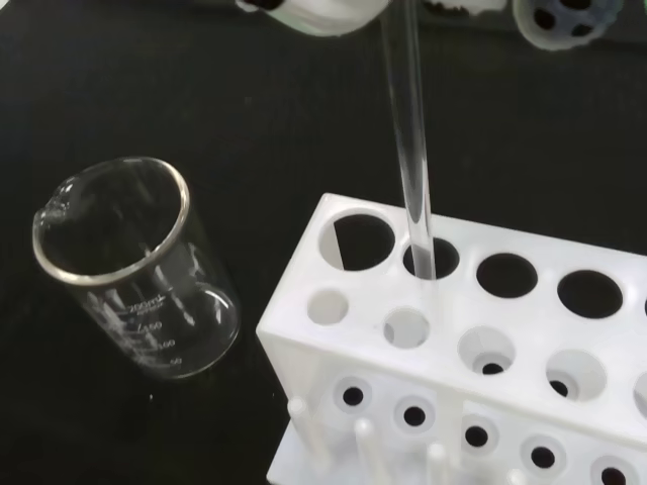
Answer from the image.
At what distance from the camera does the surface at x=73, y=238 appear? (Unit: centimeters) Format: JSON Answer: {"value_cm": 28}
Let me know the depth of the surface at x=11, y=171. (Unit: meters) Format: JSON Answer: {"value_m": 0.44}
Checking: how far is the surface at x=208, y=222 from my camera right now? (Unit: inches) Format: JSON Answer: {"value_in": 15}
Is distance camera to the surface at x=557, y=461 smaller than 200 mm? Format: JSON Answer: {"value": false}
